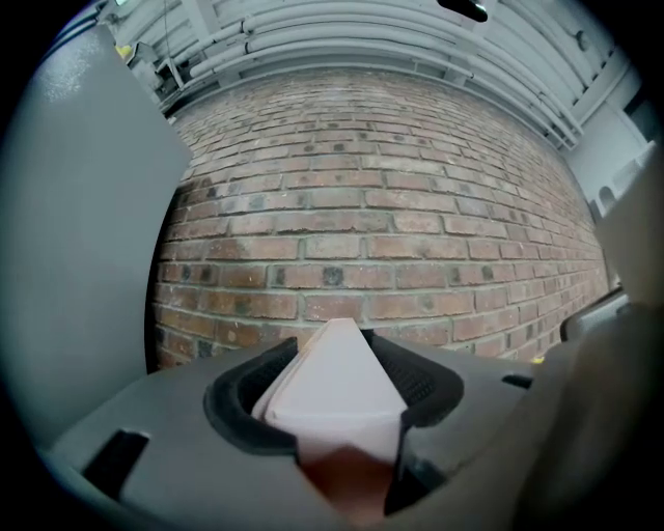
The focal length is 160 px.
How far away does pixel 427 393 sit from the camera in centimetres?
6.2

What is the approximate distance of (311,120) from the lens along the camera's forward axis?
413 mm

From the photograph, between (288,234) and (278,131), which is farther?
(278,131)

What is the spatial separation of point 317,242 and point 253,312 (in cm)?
19.0

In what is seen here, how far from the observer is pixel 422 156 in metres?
0.362

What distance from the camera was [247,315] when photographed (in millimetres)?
279

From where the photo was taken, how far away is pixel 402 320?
26.8 centimetres

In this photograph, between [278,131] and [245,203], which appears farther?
[278,131]

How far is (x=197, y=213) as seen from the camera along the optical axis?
0.346 metres

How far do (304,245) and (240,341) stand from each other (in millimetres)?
236

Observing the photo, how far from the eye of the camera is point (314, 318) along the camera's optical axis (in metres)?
0.275

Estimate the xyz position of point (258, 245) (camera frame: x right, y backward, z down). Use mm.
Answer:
(-159, -313, -38)

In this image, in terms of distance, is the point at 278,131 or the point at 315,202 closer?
the point at 315,202

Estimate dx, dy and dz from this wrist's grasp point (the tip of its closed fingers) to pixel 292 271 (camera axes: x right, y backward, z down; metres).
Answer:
(-0.089, -0.188, -0.037)

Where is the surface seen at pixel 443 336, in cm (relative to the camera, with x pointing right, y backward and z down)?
(21.7, -25.6, 14.6)

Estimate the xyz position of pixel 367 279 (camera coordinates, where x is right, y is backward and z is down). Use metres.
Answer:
(0.064, -0.289, 0.031)

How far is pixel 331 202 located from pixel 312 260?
0.448 ft

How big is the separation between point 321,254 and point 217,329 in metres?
0.273

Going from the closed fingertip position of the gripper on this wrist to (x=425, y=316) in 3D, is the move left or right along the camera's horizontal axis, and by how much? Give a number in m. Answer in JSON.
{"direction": "right", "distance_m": 0.169}

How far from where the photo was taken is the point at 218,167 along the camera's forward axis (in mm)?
384

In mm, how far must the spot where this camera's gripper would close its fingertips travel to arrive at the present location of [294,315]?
192

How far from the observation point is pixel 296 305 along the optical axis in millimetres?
282

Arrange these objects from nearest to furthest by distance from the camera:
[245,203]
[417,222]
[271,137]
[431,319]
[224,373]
[224,373] → [431,319] → [417,222] → [245,203] → [271,137]

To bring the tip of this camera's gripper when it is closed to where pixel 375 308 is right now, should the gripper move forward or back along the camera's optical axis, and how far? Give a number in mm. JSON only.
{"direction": "forward", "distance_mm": 166}

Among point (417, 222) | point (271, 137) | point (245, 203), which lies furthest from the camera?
point (271, 137)

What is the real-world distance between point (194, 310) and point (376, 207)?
0.474 meters

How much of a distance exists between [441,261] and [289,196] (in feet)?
1.191
